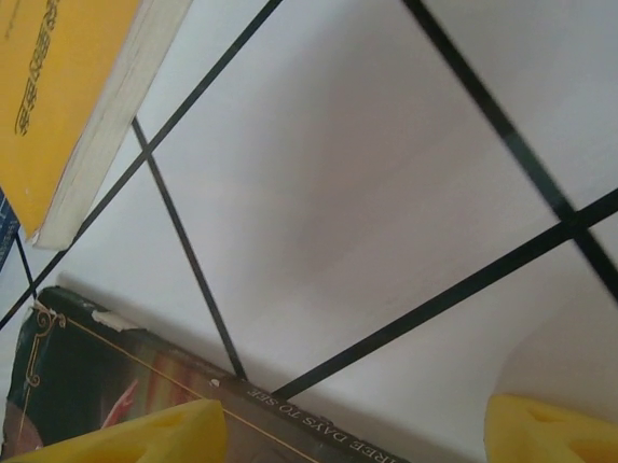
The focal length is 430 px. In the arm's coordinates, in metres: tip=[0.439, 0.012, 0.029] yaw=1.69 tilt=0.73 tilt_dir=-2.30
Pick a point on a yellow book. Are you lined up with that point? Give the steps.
Yellow book: pixel (80, 61)
Where the gripper would land if lowered vertically: (387, 401)
Error right in the picture ≈ -0.107 m
Error up in the picture ≈ 0.112 m
Picture right, in the arm's axes = (cos(yaw), sin(yaw)) = (cos(1.69), sin(1.69)) = (-0.119, 0.993)
Picture up, in the arm's axes = (-sin(yaw), cos(yaw)) = (-0.993, -0.119)
Move = error right × picture right + error up × picture up = -0.107 × (-0.119, 0.993) + 0.112 × (-0.993, -0.119) = (-0.098, -0.120) m
Goal = tip + move = (0.439, 0.012) + (-0.098, -0.120) = (0.341, -0.108) m
Distance to move = √((-0.098)² + (-0.120)²) = 0.155 m
Lined up (within 0.02 m)? 0.155 ≥ 0.02, so no
